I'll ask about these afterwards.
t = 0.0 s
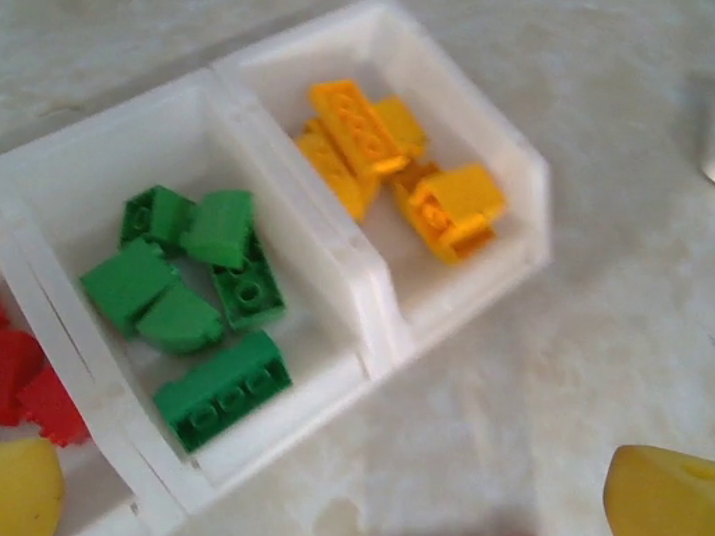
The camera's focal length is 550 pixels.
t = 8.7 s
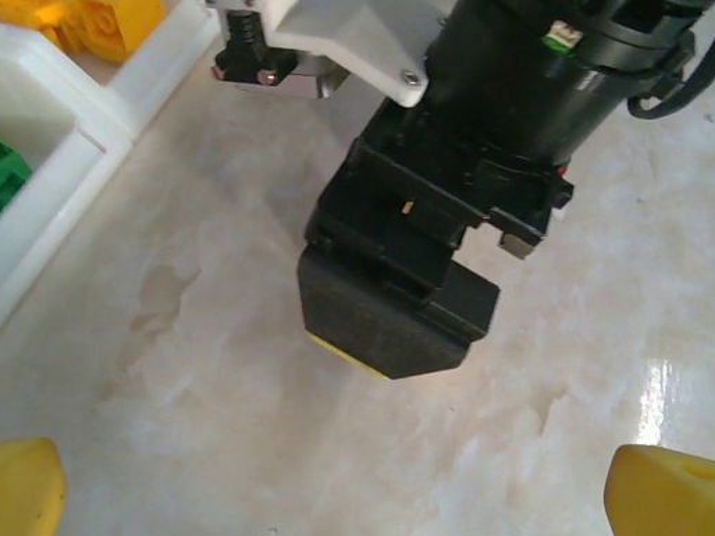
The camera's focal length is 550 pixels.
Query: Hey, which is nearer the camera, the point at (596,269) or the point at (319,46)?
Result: point at (319,46)
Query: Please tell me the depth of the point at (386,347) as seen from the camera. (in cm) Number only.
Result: 18.2
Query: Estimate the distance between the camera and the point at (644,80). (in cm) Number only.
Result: 14.6
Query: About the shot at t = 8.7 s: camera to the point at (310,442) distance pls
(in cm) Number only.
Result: 24.0
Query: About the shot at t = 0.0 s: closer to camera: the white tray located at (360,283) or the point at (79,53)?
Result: white tray located at (360,283)
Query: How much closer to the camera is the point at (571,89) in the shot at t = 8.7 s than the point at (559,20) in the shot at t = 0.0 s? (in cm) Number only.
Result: 31.1
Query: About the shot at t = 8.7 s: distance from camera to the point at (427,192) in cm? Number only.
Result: 15.3
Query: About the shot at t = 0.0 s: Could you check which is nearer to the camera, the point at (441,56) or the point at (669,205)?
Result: point at (441,56)
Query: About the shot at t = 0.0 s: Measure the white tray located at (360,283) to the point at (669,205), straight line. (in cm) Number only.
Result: 27.1
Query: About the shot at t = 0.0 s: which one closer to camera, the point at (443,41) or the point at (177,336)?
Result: point at (177,336)
